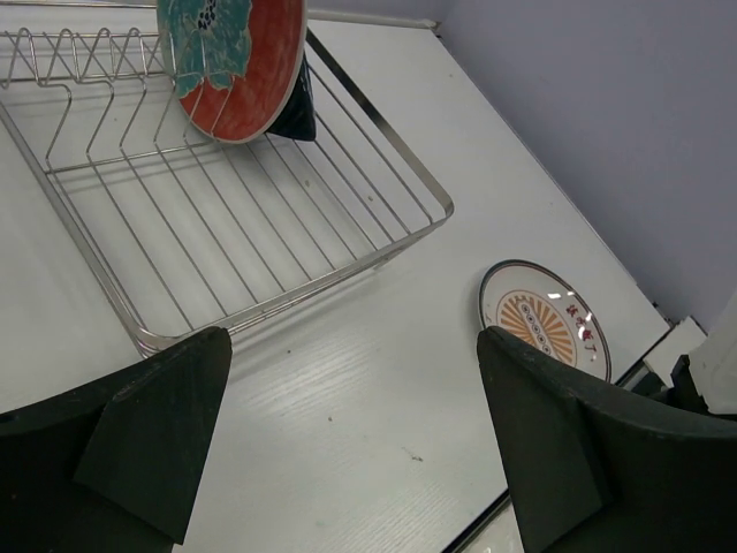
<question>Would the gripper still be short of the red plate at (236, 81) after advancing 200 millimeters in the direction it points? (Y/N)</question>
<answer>Y</answer>
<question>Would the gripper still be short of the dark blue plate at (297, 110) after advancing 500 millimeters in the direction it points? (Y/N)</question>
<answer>N</answer>
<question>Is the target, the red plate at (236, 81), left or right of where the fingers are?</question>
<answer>Left, as far as I can tell.</answer>
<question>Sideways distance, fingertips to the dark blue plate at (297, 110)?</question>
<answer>My estimate is 0.066 meters left.</answer>
